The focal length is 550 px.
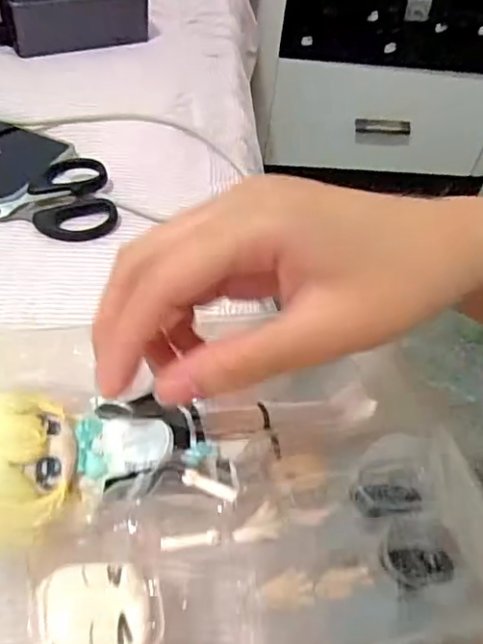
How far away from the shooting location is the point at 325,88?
1.054 metres

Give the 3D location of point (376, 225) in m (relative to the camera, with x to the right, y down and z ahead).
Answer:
(0.040, -0.028, 0.168)

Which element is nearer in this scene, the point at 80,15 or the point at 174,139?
the point at 174,139

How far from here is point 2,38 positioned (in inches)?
20.79

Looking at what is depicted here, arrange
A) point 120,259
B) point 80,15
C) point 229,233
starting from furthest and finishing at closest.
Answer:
point 80,15
point 120,259
point 229,233

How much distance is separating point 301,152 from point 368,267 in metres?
1.026

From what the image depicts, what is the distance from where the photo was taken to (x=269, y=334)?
175mm

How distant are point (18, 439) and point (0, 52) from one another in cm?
46.3

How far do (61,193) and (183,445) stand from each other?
22.9cm

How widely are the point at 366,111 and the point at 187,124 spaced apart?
0.711 metres

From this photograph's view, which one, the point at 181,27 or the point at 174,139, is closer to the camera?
the point at 174,139

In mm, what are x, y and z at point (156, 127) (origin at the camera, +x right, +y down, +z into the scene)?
(-68, -152, 451)

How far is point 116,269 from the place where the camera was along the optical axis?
18.8 centimetres

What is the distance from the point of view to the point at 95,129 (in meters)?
0.433

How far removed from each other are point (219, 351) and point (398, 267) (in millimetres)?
60

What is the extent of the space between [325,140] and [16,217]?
0.869 m

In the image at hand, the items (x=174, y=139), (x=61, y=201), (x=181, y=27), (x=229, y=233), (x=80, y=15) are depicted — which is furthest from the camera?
(x=181, y=27)

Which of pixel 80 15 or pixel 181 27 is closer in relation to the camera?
pixel 80 15

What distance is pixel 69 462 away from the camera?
191 mm

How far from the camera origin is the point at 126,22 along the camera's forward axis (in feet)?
1.792

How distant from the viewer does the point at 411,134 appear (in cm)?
111.6

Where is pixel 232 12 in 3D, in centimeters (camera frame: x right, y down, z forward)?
(-1.2, -36.3, 68.7)

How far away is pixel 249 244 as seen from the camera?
0.167 meters
